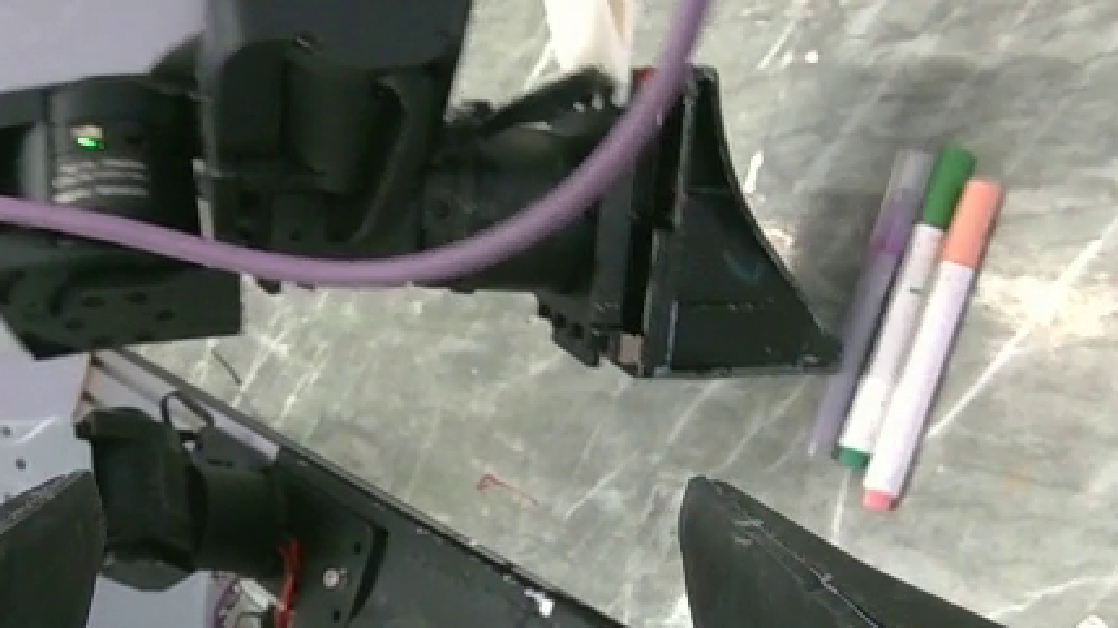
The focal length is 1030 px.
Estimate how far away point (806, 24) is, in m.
0.431
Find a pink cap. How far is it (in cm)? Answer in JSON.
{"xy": [983, 196], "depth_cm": 36.3}
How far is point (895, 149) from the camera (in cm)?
39.5
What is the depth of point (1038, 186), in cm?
35.5
